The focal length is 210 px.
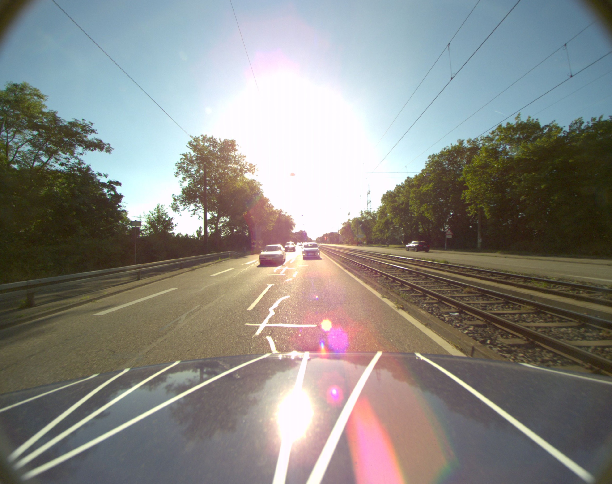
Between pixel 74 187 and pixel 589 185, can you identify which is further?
pixel 589 185

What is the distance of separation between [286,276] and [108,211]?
15.0m

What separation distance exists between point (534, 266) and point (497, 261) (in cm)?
386

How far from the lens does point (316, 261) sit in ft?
60.5

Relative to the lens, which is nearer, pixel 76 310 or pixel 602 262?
pixel 76 310

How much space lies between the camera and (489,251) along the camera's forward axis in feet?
88.5

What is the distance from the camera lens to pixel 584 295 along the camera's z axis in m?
5.93

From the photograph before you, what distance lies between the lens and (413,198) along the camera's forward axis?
46.2 metres

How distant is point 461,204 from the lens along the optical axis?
30.8 m

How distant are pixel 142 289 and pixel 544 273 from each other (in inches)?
732

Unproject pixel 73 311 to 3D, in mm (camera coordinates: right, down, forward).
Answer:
(-6113, 1740, 5615)

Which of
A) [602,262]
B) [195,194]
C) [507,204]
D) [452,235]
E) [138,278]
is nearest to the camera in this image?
[138,278]

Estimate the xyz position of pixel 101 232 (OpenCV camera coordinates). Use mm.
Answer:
(-14874, -866, 15554)

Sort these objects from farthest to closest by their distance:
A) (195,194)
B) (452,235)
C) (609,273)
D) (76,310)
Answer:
(452,235), (195,194), (609,273), (76,310)

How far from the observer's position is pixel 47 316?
5.11 m

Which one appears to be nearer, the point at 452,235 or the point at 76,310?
the point at 76,310

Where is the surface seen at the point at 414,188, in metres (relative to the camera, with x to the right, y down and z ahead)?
(20.48, -10.55, 41.00)

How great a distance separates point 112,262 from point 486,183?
36373 mm

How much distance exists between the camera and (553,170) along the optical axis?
61.3ft

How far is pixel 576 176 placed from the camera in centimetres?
1748

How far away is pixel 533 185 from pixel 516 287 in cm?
1895

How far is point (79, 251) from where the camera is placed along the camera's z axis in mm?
10493

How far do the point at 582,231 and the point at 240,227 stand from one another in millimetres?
60602
